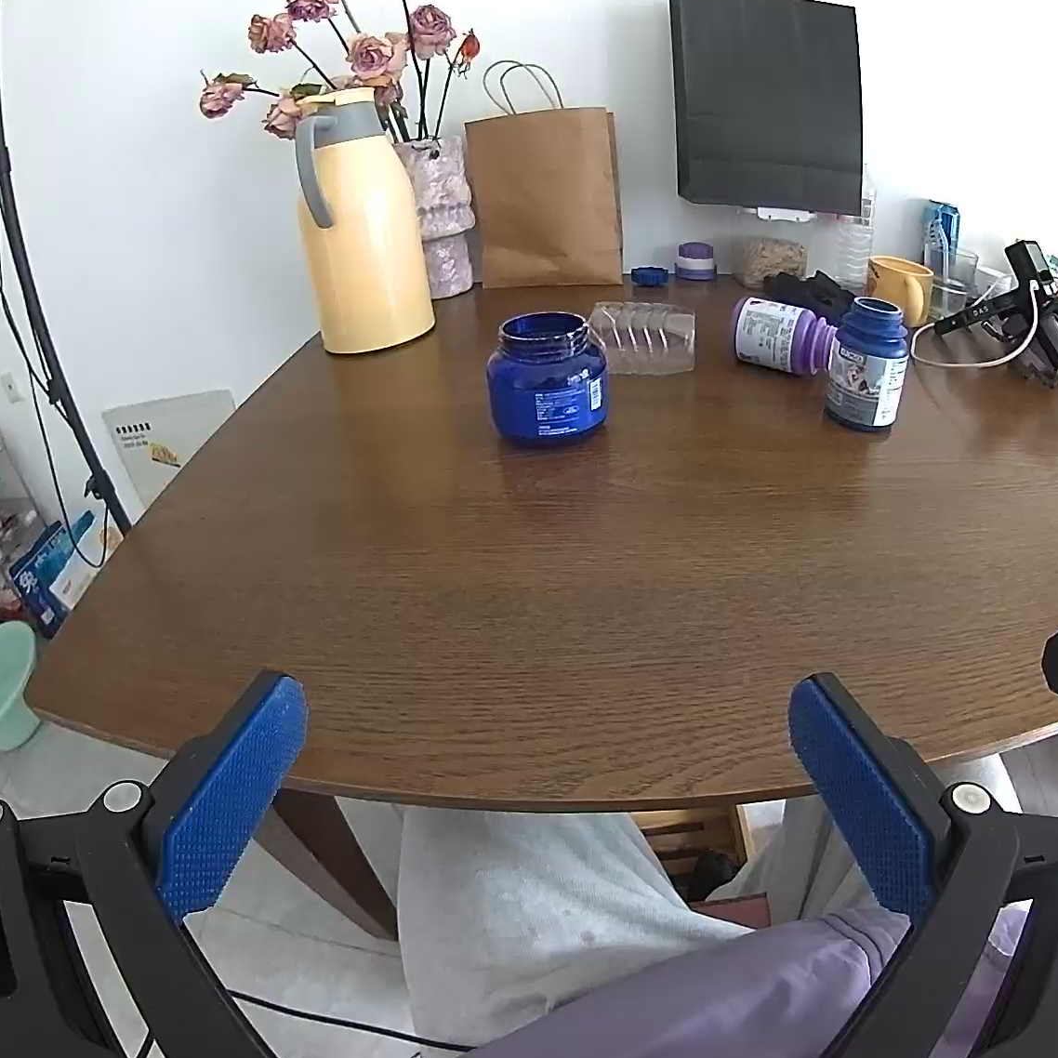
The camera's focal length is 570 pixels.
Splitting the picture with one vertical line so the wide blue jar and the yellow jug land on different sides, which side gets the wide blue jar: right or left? right
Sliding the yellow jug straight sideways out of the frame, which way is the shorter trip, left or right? left
